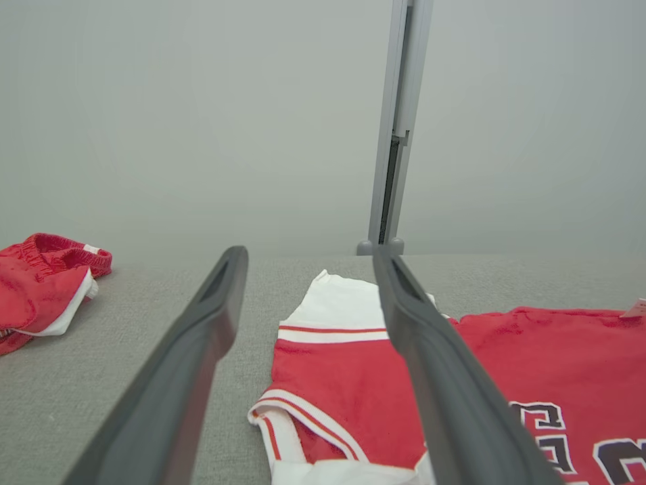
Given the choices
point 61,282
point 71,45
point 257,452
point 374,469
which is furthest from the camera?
point 71,45

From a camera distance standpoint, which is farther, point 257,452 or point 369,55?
point 369,55

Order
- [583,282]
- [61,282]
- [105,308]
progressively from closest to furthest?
[61,282]
[105,308]
[583,282]

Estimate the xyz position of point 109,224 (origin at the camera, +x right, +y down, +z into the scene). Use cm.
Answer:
(-47.5, -3.9, 71.2)

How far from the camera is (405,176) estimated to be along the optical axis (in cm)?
77.8

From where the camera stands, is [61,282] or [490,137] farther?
[490,137]

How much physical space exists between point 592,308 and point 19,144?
975 millimetres

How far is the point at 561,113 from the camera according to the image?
2.450ft

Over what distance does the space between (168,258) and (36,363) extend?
0.510 m

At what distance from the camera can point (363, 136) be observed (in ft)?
2.328

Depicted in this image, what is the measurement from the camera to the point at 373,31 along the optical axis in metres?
0.623

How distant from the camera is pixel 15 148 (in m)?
0.616

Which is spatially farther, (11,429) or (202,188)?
(202,188)

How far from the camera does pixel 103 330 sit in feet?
1.030

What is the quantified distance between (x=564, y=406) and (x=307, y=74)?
2.099ft

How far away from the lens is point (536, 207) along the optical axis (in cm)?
85.4

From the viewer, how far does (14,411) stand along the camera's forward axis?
231 mm

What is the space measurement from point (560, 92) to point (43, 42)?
3.468 feet

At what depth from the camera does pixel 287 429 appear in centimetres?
21.9

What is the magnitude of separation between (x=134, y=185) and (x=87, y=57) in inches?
9.76

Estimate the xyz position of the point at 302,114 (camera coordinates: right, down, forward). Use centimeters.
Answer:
(-4.6, -26.4, 67.2)

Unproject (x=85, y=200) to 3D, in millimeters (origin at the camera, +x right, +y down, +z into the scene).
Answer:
(-509, -89, 682)

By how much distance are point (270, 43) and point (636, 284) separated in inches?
27.54
